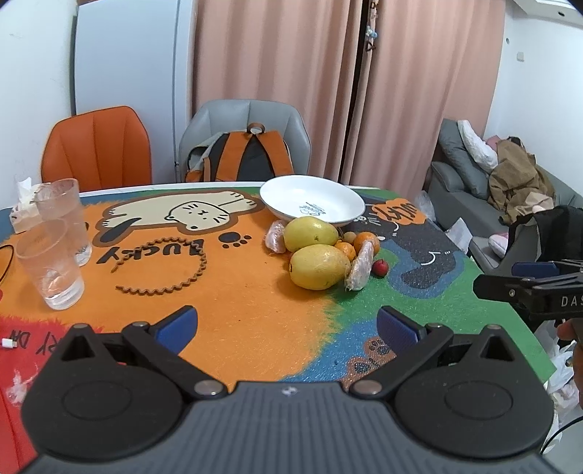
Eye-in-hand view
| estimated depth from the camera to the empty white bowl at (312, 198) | 59.0 centimeters |
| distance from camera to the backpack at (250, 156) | 86.7 centimeters |
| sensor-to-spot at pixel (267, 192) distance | 53.6 centimeters |
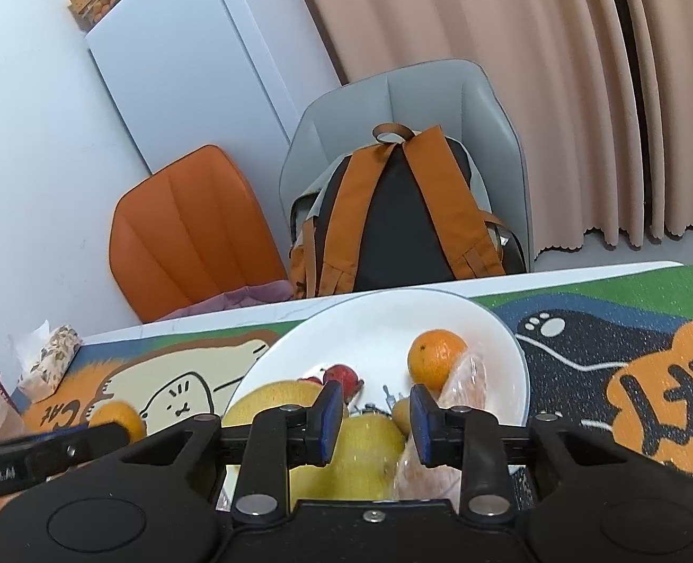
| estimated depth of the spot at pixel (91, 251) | 93.8 centimeters |
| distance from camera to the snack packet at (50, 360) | 53.8 centimeters |
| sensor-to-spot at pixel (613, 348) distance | 22.6 centimeters |
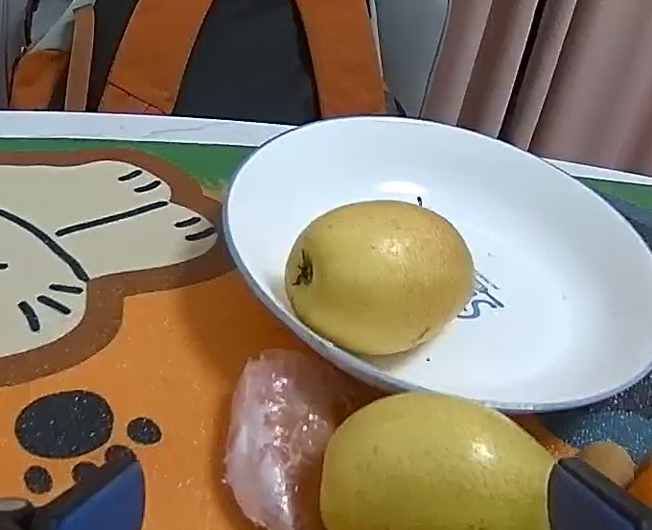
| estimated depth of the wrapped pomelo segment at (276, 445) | 23.0 centimeters |
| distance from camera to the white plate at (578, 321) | 33.0 centimeters |
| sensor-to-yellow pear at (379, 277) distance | 25.8 centimeters |
